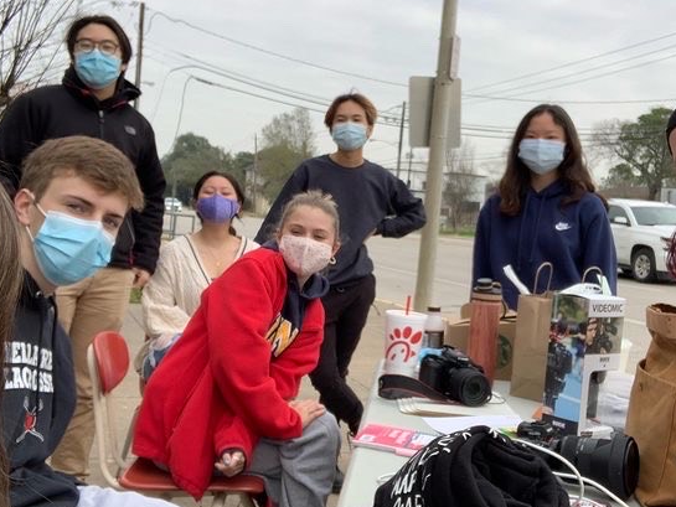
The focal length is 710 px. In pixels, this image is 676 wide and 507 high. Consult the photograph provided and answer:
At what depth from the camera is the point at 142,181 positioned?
3618 millimetres

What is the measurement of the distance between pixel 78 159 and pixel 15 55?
191 inches

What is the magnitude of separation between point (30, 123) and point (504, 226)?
2164 mm

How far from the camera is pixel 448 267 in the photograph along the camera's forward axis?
17.9m

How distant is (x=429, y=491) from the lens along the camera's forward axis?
3.64 ft

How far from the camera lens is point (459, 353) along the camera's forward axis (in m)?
2.46

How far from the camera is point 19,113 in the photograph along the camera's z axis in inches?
127

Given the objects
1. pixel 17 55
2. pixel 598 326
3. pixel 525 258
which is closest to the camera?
pixel 598 326

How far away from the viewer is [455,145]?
5741mm

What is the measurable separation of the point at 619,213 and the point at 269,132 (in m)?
39.1

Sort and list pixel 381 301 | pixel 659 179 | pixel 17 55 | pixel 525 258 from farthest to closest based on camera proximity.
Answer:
pixel 659 179
pixel 381 301
pixel 17 55
pixel 525 258

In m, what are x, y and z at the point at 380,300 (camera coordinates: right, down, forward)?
(0.62, 0.69, 10.51)

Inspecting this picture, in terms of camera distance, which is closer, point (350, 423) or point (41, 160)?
point (41, 160)

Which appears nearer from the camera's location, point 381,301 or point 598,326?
point 598,326

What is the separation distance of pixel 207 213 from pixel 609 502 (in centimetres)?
251

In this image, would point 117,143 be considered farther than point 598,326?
Yes

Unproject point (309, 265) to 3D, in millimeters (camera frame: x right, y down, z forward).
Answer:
(-101, 44, 2524)

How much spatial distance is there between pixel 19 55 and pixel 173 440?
5090 mm

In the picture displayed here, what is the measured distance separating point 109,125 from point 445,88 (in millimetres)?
2860

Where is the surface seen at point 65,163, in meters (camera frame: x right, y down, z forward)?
(-0.77, -0.25, 2.02)

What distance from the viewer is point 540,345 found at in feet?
7.87

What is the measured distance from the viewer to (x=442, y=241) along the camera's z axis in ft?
108

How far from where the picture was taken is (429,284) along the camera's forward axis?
583 cm
